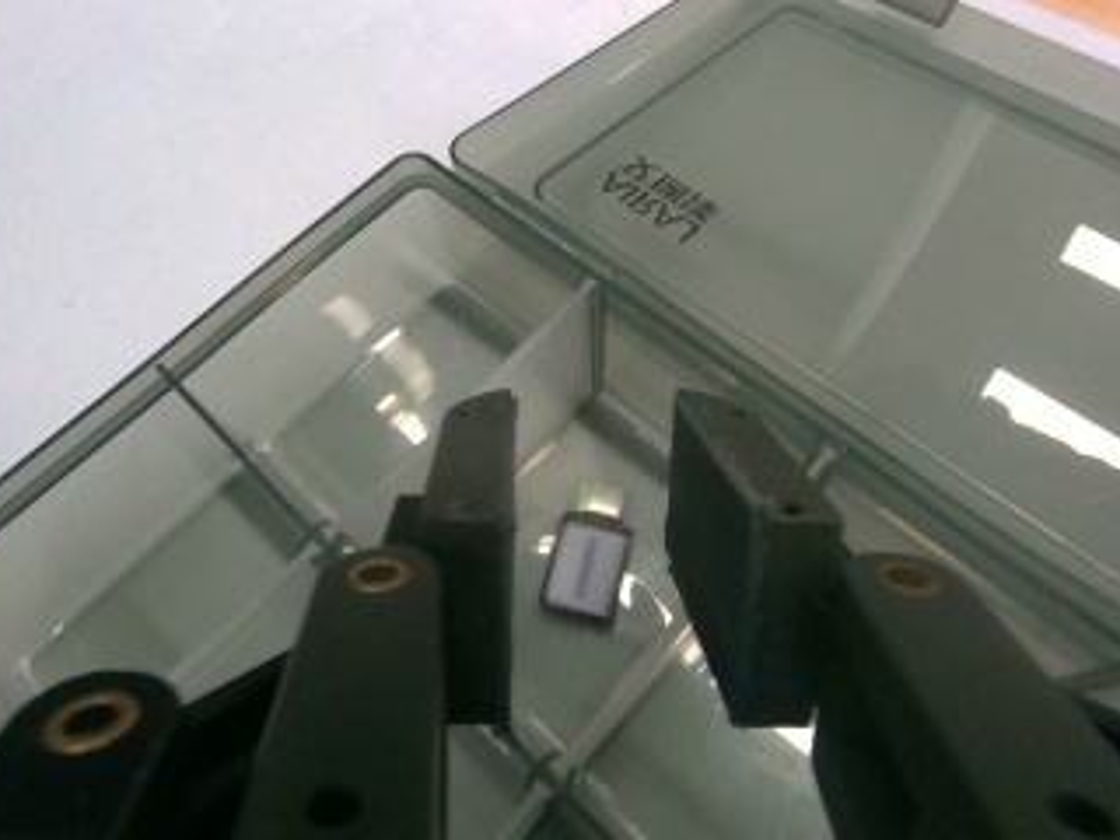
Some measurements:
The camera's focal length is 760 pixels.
<question>I'd like to know the width of the small flat card.</question>
<answer>0.015 m</answer>
<question>Checking: how far is the divider from my camera right now?</question>
<answer>0.143 m</answer>
<question>The small flat card is how far from the camera?</question>
<answer>0.145 m</answer>
